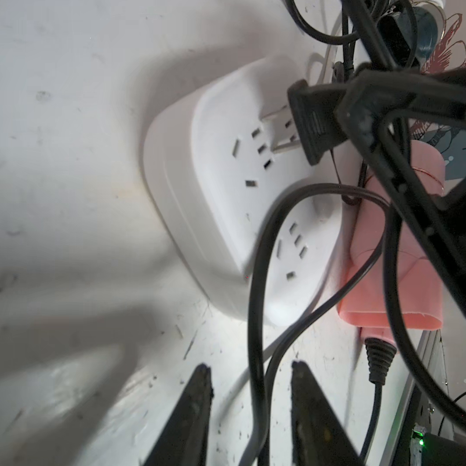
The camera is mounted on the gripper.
[INFO] the white square power strip depth (from camera) (cm): 9.5
[INFO] alignment offset from the gripper's centerline to the white square power strip (cm; positive means right and down): -0.9, -5.6
